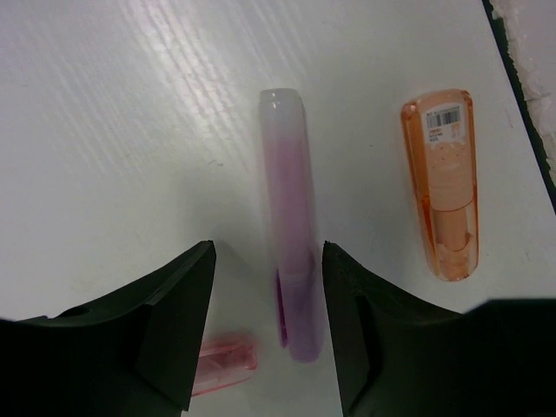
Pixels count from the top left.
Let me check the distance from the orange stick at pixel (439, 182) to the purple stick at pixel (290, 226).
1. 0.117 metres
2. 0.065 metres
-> 2
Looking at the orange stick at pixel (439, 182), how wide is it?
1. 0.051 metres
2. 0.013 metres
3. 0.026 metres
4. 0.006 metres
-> 3
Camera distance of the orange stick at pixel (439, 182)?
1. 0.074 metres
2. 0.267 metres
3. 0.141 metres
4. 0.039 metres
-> 3
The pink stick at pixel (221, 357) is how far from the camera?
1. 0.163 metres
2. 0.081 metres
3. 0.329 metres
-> 1
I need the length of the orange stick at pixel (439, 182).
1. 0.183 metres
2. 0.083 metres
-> 2
